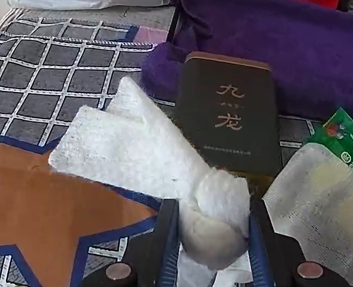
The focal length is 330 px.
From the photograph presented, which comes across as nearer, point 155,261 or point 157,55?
point 155,261

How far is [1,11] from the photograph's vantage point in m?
0.584

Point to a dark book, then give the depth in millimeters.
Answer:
[228,114], 227 millimeters

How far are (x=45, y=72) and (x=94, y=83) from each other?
0.062m

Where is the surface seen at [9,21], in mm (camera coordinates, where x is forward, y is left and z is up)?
(394, 241, 167)

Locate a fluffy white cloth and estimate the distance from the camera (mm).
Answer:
[138,146], 141 mm

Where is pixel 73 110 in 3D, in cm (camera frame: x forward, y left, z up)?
(30.1, 10.0, 3.0)

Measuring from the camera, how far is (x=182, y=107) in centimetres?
23.2

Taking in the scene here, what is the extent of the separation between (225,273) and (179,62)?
193mm

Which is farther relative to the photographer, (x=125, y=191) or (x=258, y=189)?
(x=125, y=191)

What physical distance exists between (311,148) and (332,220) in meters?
0.055

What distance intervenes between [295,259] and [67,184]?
8.16 inches

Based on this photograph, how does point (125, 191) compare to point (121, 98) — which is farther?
point (125, 191)

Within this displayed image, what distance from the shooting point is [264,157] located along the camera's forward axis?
0.208 metres

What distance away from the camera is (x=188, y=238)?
11.6 centimetres

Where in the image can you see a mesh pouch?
[339, 215]

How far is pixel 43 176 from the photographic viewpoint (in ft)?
0.826

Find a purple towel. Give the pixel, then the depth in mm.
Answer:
[296, 46], 393 mm

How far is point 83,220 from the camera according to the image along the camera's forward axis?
0.233 metres

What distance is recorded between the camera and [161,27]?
39.7 cm

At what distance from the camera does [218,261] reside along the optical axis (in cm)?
11.3
